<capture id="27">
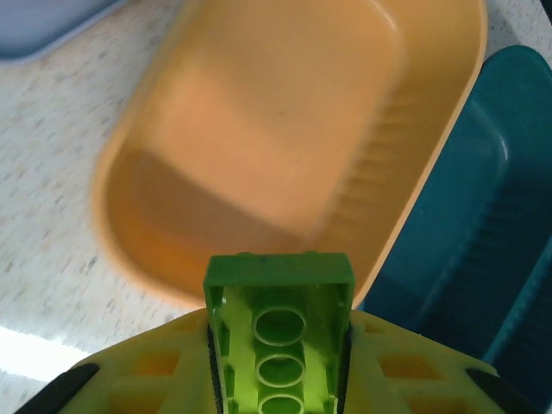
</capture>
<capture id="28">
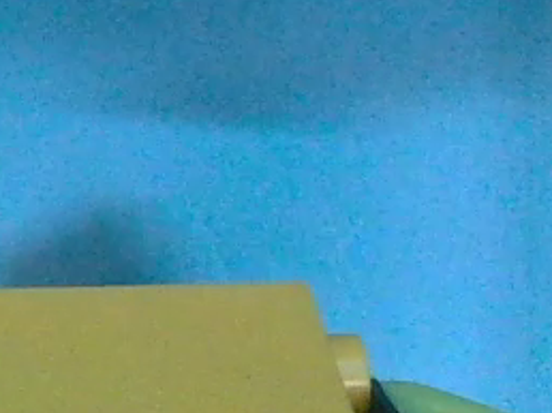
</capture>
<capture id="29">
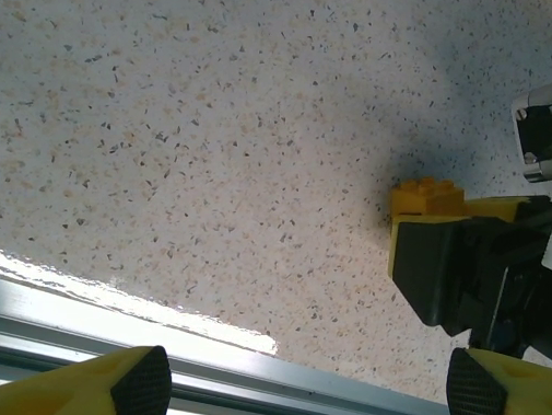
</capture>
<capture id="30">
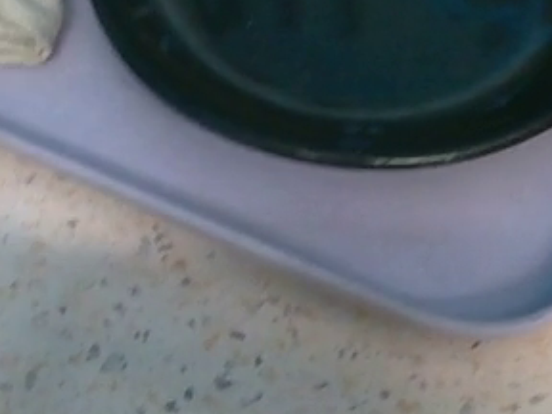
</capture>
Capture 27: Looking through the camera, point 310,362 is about 0.084 metres away.
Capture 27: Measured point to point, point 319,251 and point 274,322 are 0.170 metres apart.
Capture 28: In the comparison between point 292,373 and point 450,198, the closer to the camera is point 292,373.
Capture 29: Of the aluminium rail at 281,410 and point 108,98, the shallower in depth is point 108,98.
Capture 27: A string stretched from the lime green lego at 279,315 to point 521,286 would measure 0.293 metres.
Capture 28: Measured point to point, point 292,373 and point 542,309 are 0.095 metres apart.
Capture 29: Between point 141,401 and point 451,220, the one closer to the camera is point 141,401.
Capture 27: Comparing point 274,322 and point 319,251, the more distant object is point 319,251.
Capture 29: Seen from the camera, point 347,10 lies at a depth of 0.230 metres.
